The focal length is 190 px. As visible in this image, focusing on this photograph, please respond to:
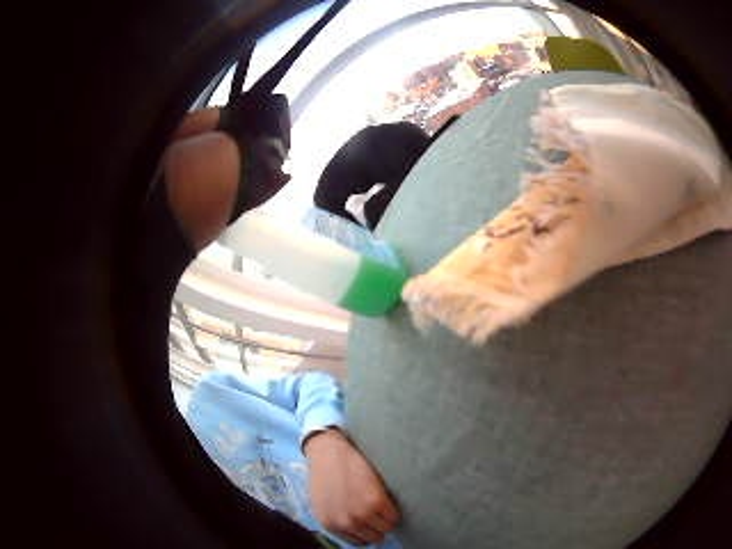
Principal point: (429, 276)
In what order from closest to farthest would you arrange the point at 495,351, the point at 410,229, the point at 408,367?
1. the point at 495,351
2. the point at 408,367
3. the point at 410,229

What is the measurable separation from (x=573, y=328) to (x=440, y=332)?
0.277 ft

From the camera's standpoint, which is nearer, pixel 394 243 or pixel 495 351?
pixel 495 351

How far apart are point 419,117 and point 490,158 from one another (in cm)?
240.6

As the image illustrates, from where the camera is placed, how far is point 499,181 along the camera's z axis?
0.429 feet

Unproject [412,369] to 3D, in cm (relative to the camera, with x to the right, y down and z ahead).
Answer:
(-1.2, 7.0, 13.1)

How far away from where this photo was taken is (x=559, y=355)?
0.219 feet

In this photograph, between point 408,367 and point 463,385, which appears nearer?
point 463,385

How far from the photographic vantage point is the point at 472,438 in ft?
0.249

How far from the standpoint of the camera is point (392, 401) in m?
0.132

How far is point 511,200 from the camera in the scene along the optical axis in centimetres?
11.4

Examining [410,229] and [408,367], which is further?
[410,229]

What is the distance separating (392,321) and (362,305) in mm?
33

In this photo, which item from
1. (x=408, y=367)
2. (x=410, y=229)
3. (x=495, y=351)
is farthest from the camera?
(x=410, y=229)

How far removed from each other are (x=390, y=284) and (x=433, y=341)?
0.227 feet

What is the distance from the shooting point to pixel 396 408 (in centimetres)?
12.5

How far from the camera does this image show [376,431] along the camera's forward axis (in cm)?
12.9

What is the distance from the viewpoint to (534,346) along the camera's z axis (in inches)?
3.06

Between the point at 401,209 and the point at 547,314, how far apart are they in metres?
0.255

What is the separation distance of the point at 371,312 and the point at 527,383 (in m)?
0.149

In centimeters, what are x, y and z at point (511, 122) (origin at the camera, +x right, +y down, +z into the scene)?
(9.5, -17.8, 15.3)

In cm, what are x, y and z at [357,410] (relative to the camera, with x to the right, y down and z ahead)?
(-7.9, 14.8, 16.3)

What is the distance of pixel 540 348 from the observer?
0.075 meters
